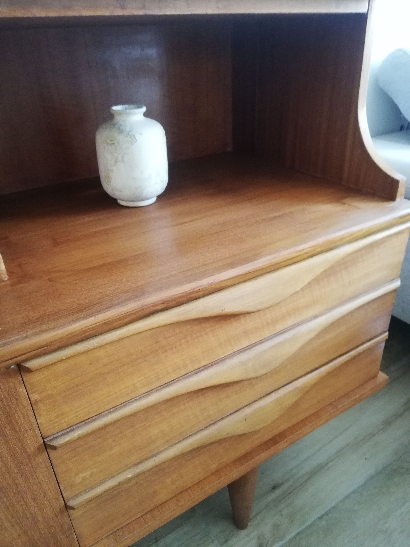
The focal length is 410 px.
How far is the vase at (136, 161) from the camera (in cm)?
57.5
